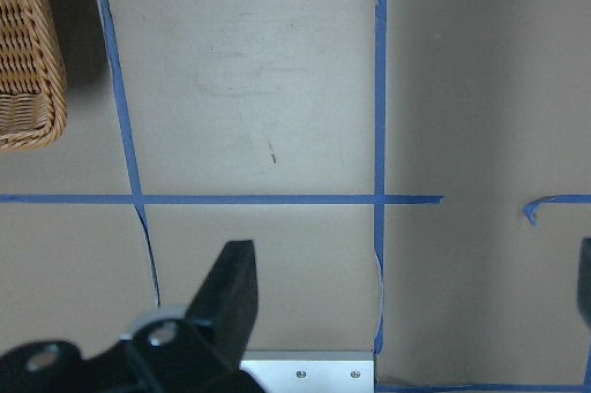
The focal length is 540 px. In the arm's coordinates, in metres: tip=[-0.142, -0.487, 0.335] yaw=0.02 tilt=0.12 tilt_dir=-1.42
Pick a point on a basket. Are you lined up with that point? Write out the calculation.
Basket: at (30, 61)
Where the gripper would land: (392, 42)
Offset right in the image ≈ -0.310 m
Offset up in the image ≈ -0.005 m
Image right, in the arm's axes = (cos(yaw), sin(yaw)) = (cos(0.02), sin(0.02)) = (1.000, 0.020)
Image up, in the arm's axes = (-sin(yaw), cos(yaw)) = (-0.020, 1.000)
Move = offset right × image right + offset up × image up = -0.310 × (1.000, 0.020) + (-0.005) × (-0.020, 1.000) = (-0.310, -0.011) m
New position = tip + move = (-0.142, -0.487) + (-0.310, -0.011) = (-0.452, -0.498) m
Distance to move = √((-0.310)² + (-0.011)²) = 0.310 m
Lined up (within 0.02 m)? 0.310 ≥ 0.02, so no
